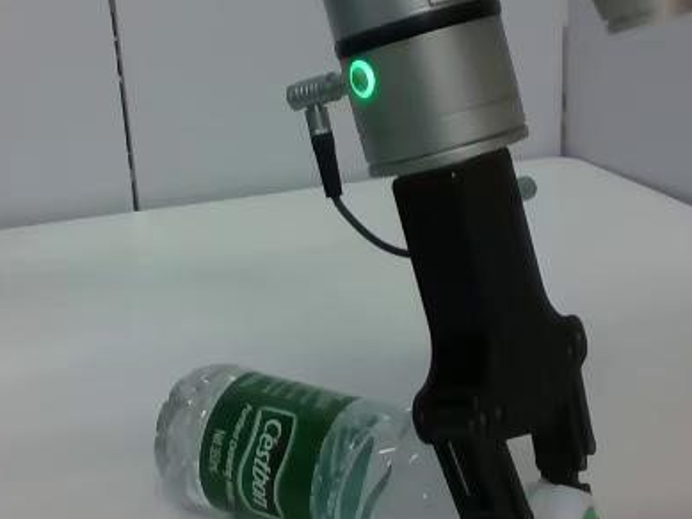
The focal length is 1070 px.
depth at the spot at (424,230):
14.0in
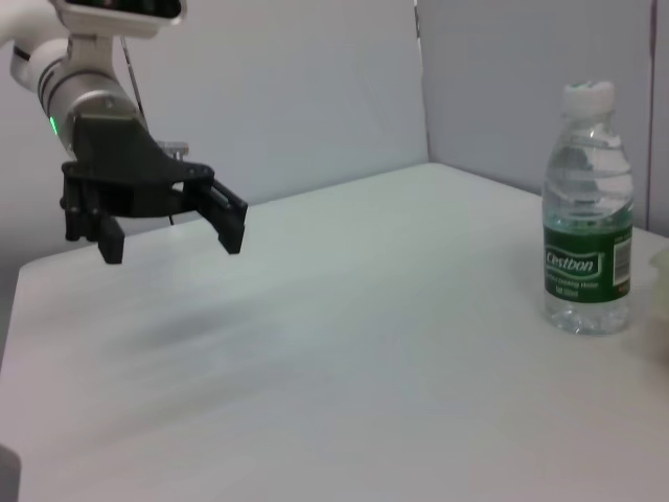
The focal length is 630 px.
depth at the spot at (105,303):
25.5in
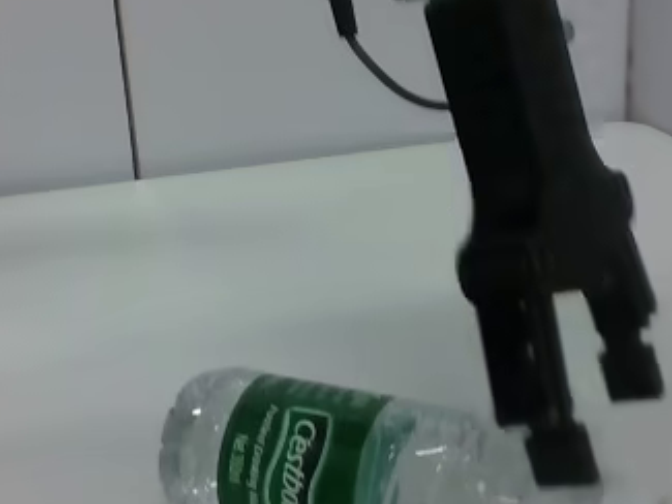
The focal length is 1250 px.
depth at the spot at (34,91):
35.3in
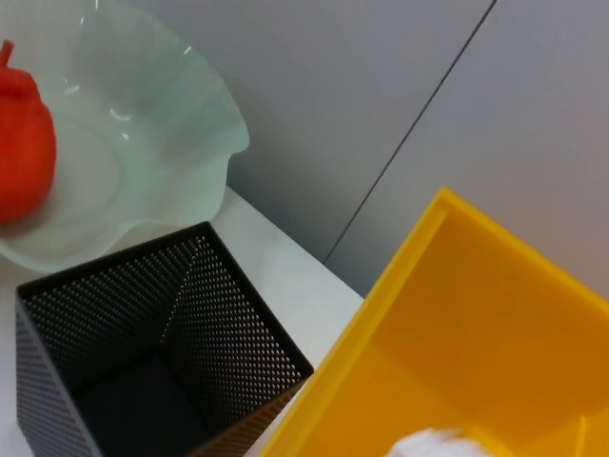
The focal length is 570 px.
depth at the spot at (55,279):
7.3in
